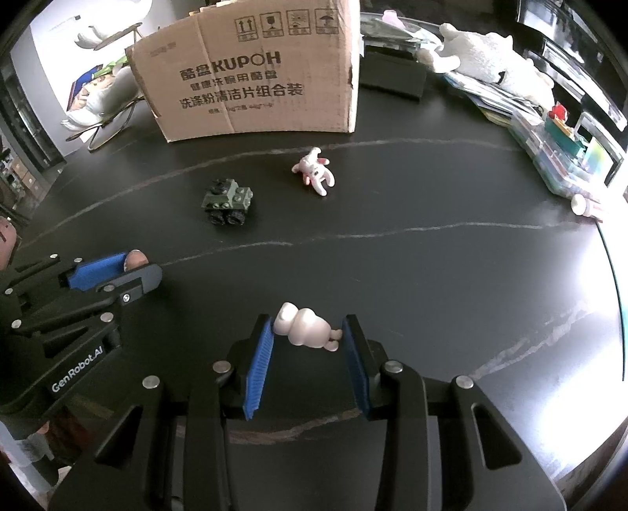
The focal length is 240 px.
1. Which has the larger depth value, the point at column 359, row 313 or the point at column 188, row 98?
That would be the point at column 188, row 98.
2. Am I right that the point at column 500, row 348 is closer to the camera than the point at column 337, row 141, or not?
yes
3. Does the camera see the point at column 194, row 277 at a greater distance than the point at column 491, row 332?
yes
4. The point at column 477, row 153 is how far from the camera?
Around 20.4 cm.
